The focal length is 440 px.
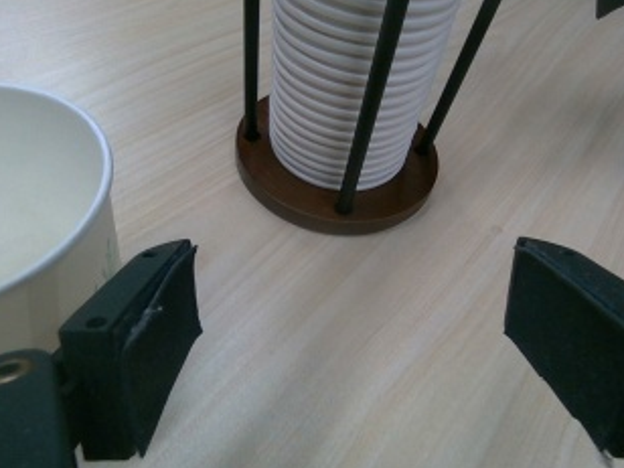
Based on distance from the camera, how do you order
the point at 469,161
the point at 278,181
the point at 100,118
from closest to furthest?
the point at 278,181 → the point at 100,118 → the point at 469,161

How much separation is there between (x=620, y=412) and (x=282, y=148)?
0.562 ft

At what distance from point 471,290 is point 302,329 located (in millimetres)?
82

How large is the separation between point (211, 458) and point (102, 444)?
3.48 inches

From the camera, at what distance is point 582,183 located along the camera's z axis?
0.861 ft

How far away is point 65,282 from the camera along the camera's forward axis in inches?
3.96

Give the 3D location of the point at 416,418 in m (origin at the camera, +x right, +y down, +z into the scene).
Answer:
(0.039, 0.069, 0.164)

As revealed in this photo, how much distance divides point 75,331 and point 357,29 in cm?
13.1

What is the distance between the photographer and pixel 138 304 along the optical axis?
73 millimetres

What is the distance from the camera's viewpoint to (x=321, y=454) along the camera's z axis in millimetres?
152

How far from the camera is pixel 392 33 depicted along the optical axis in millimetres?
135

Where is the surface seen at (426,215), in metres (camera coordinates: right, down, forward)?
(0.059, -0.009, 0.227)

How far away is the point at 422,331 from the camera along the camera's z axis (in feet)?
0.612

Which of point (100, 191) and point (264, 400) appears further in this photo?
point (264, 400)

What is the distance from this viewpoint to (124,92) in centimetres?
25.1

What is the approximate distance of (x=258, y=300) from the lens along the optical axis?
184 mm

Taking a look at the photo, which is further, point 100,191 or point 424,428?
point 424,428

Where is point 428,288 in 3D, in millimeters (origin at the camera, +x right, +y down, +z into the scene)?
(53, 25, 200)

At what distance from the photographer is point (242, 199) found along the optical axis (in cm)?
21.5

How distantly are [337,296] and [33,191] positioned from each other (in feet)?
0.394

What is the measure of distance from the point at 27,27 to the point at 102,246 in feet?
0.866

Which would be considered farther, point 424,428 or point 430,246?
point 430,246

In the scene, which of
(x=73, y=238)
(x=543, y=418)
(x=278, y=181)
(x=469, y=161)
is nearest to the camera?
(x=73, y=238)
